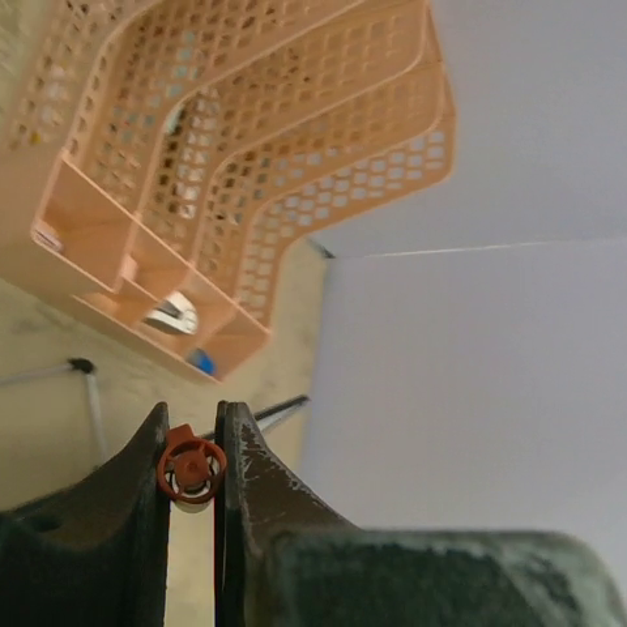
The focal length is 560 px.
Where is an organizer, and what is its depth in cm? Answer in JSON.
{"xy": [222, 123], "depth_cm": 61.9}
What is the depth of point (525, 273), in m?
0.881
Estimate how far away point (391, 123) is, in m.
0.604
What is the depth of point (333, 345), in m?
0.997
